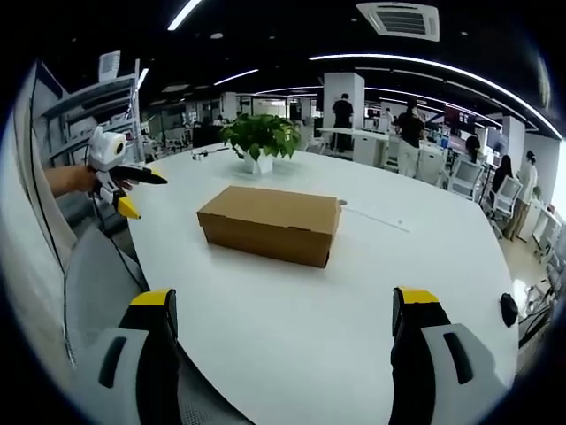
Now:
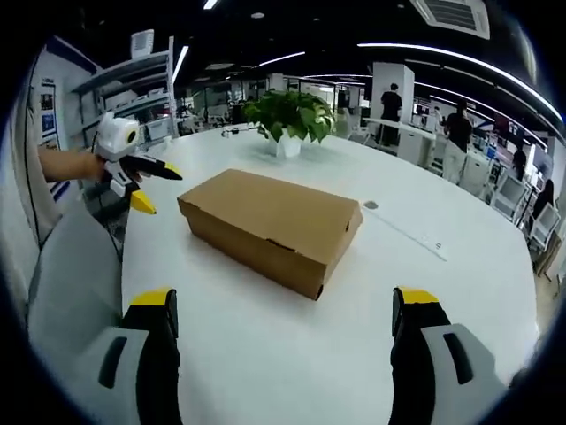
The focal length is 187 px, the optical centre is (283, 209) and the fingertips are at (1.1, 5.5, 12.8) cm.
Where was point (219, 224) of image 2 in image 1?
[238, 225]
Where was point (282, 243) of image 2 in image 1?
[300, 227]
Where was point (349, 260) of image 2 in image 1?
[337, 240]
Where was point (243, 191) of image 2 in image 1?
[252, 201]
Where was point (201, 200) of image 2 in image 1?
[220, 210]
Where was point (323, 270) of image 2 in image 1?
[329, 239]
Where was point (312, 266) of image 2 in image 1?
[320, 240]
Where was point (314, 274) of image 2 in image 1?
[322, 245]
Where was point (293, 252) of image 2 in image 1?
[308, 232]
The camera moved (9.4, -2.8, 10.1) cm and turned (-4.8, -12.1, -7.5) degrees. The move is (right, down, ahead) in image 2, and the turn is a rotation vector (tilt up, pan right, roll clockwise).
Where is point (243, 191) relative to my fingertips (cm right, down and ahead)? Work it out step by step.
In image 1: (252, 201)
Lens distortion: small
Corrected for the turn = (252, 201) rotated by (4.8, 12.1, 7.5) degrees = (294, 184)
Shift in x = 294 - 243 = 51 px
Pixels from centre = 294 - 283 = 11 px
Depth = (focal length * move right - pixels from centre * move ahead) / shift = (187 * 9.4 - 11 * 10.1) / 51 = (1757.8 - 111.1) / 51 = 1646.7 / 51 = 32.3 cm
Right of the camera: about -7.1 cm
Down from the camera: about -3.1 cm
Offset = (right, down, depth) - fingertips = (-7.1, -3.1, 32.3) - (1.1, 5.5, 12.8) = (-8.2, -8.6, 19.5) cm
Between the fingers? no
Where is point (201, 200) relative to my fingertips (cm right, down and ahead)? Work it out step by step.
In image 1: (220, 210)
Lens distortion: small
Corrected for the turn = (220, 210) rotated by (4.8, 12.1, 7.5) degrees = (263, 189)
Shift in x = 263 - 201 = 62 px
Pixels from centre = 263 - 283 = -20 px
Depth = (focal length * move right - pixels from centre * move ahead) / shift = (187 * 9.4 - (-20) * 10.1) / 62 = (1757.8 - (-202)) / 62 = 1959.8 / 62 = 31.6 cm
Right of the camera: about -15.0 cm
Down from the camera: about -1.6 cm
Offset = (right, down, depth) - fingertips = (-15.0, -1.6, 31.6) - (1.1, 5.5, 12.8) = (-16.1, -7.1, 18.8) cm
Between the fingers? no
